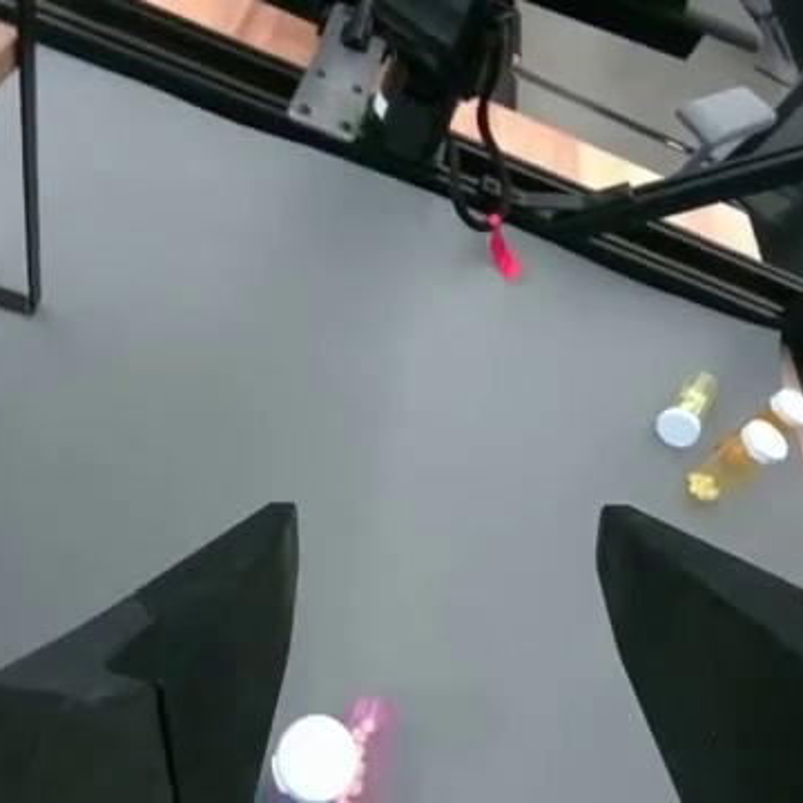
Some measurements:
Aim at the pink bottle seen at (331, 755) image vertical direction - Down
sideways offset of the pink bottle seen at (331, 755) from fingertips - 2.8 cm left
